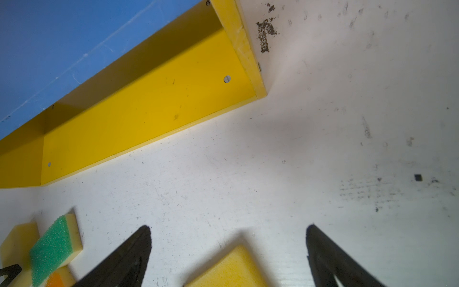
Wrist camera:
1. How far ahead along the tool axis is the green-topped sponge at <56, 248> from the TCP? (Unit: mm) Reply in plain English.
The approach depth from the fingertips to the green-topped sponge at <56, 248> is about 113 millimeters.
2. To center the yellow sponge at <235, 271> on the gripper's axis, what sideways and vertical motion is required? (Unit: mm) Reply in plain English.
In the tool frame, pointing the fingers straight at the yellow sponge at <235, 271> calls for a shift of 7 millimeters right and 94 millimeters down.
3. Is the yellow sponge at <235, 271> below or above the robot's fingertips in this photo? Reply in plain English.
In the photo, the yellow sponge at <235, 271> is below the robot's fingertips.
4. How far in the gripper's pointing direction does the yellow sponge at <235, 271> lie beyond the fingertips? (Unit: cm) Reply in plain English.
The remaining forward travel before the fingers are even with the yellow sponge at <235, 271> is 2.7 centimeters.
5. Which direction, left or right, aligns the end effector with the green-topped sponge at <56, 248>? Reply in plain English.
With the gripper as reference, the green-topped sponge at <56, 248> sits to the left.
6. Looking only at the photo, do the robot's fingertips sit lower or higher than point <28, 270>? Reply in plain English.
In the photo, the robot's fingertips appear higher than point <28, 270>.
